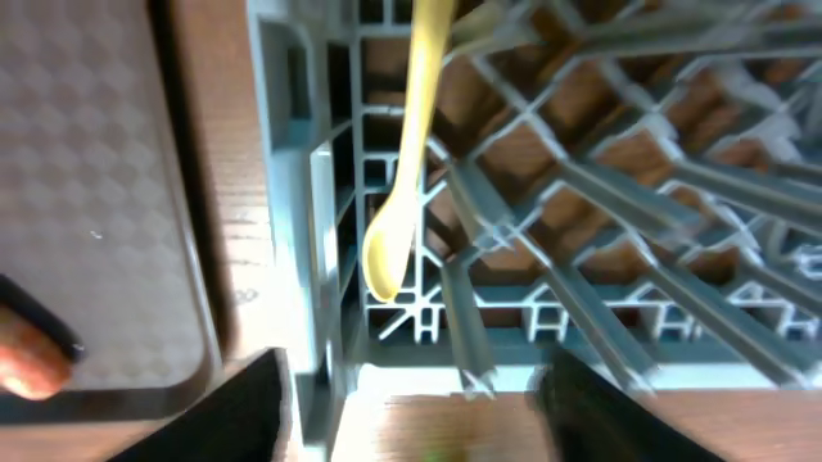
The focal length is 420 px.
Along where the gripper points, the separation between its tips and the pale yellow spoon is 9.3 centimetres.
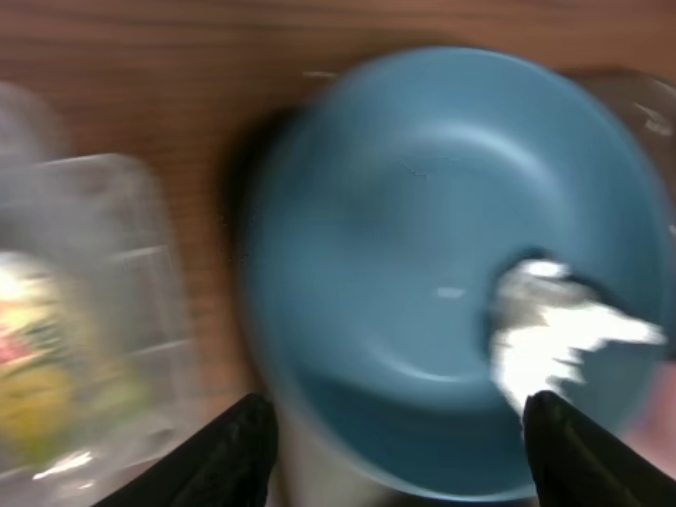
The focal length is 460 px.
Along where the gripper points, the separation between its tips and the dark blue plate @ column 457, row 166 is 18.1 centimetres.
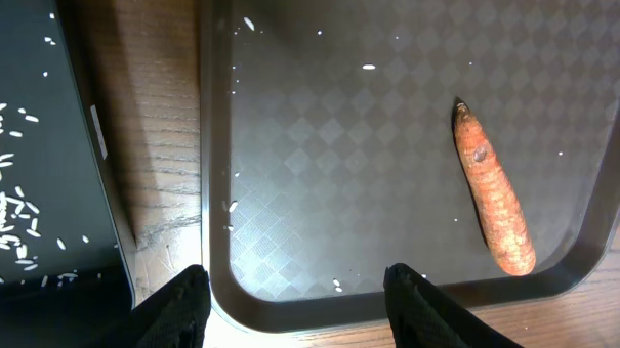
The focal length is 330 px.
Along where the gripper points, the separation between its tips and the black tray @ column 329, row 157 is 10.5 centimetres.
